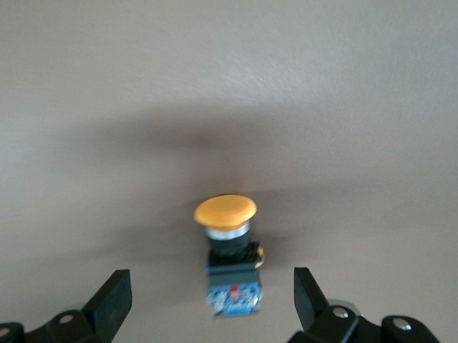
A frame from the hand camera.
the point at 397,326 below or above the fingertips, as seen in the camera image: below
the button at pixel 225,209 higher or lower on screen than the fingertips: higher
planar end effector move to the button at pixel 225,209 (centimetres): 1 to the right, then 3 up
